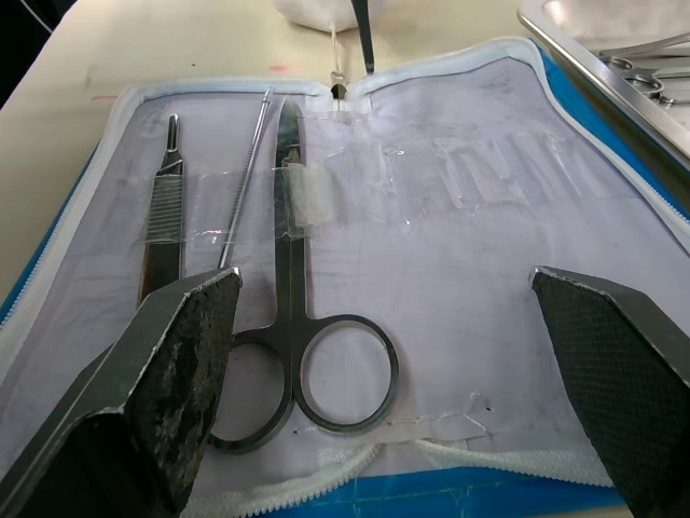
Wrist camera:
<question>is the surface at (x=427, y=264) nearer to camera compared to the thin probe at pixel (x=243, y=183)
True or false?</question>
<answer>true</answer>
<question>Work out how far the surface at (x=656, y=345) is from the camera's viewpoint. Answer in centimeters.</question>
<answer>6.1</answer>
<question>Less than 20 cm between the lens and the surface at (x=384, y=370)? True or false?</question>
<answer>true</answer>
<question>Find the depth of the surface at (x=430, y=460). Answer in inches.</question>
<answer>3.2</answer>
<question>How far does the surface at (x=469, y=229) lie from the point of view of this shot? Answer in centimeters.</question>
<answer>11.9</answer>
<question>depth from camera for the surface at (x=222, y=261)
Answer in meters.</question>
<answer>0.116</answer>
